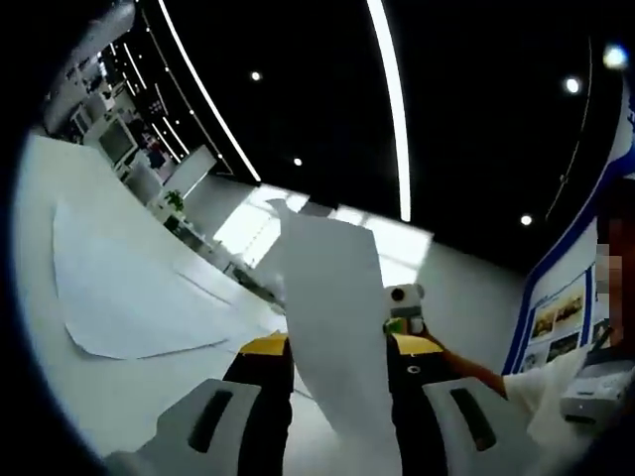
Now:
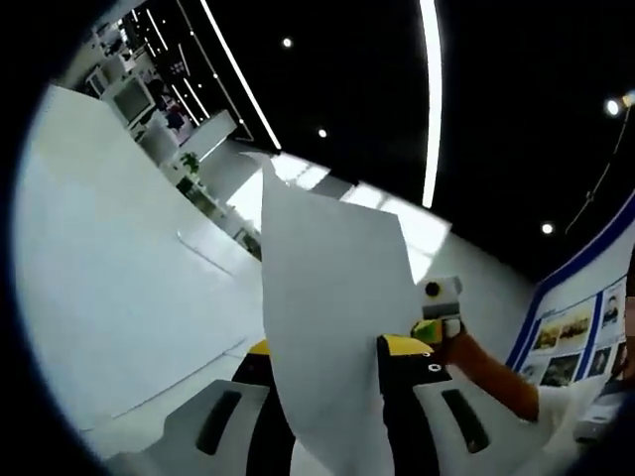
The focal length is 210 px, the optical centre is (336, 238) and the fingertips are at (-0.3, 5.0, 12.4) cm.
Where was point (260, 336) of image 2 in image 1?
[250, 339]
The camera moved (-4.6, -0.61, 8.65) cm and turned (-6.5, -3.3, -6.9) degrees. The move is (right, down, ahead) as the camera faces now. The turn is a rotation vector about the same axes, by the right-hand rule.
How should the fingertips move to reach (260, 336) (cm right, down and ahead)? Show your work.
Same point in image 1: (250, 339)
Lens distortion: too large to triangulate
Estimated depth ≈ 27.2 cm
Right of the camera ≈ -11.4 cm
Down from the camera ≈ 14.7 cm
From the fingertips = (right, down, depth) − fingertips = (-11.4, 14.7, 27.2) − (-0.3, 5.0, 12.4) = (-11.1, 9.7, 14.8) cm
Would the fingertips close on that exact spot? no
